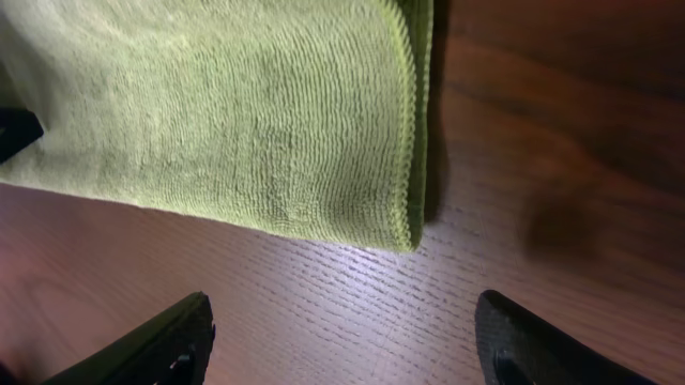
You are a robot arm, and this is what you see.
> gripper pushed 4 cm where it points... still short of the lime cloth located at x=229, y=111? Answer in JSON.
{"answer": true}
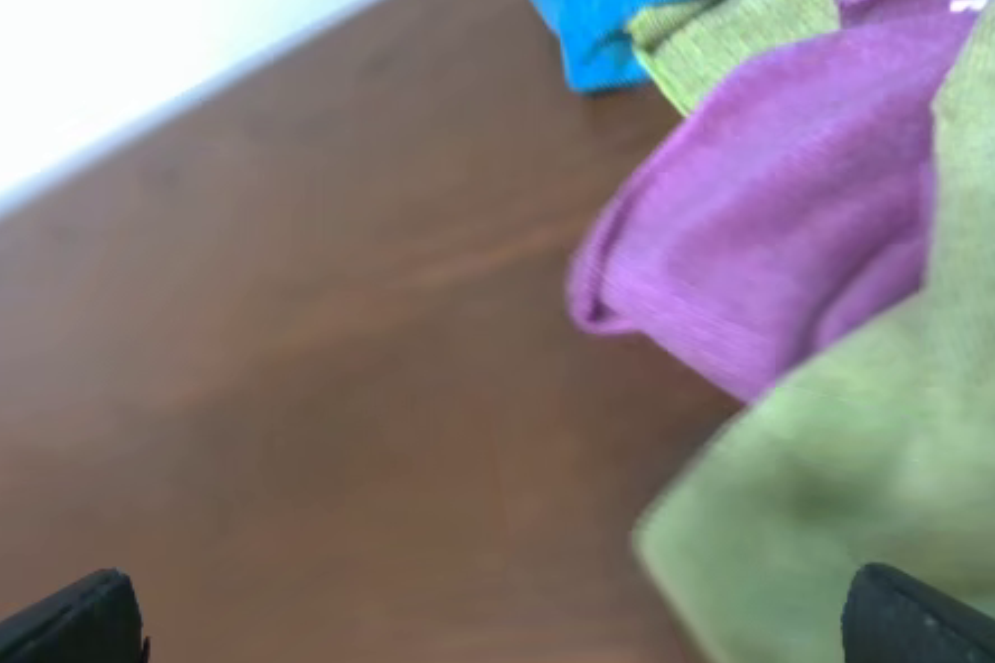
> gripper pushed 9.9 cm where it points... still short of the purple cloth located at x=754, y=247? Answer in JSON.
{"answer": true}
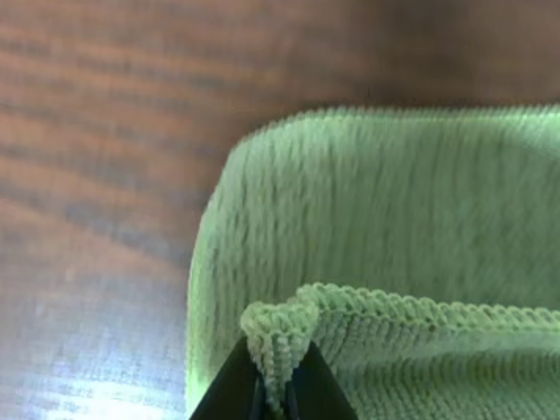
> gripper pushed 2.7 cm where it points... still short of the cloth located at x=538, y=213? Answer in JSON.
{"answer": true}
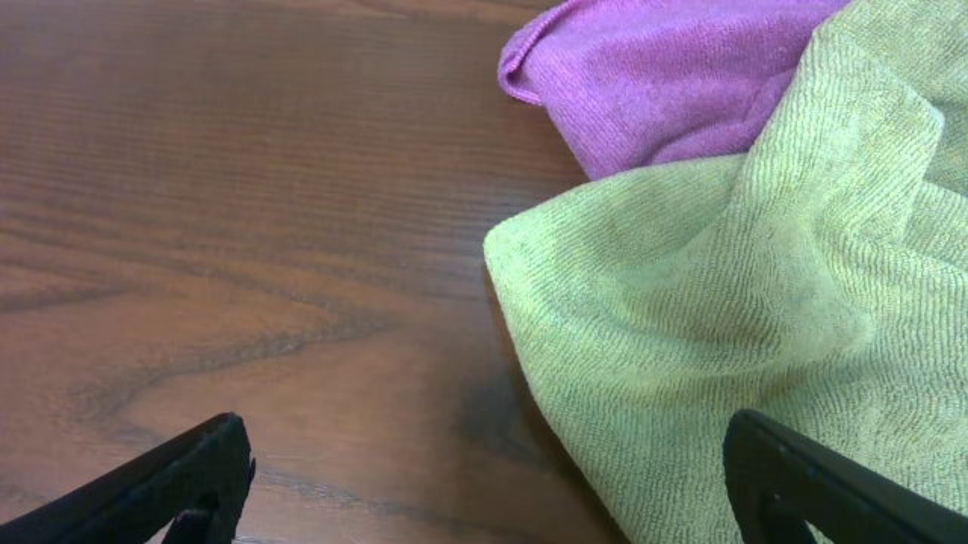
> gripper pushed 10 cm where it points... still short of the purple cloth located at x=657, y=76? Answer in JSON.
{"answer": true}
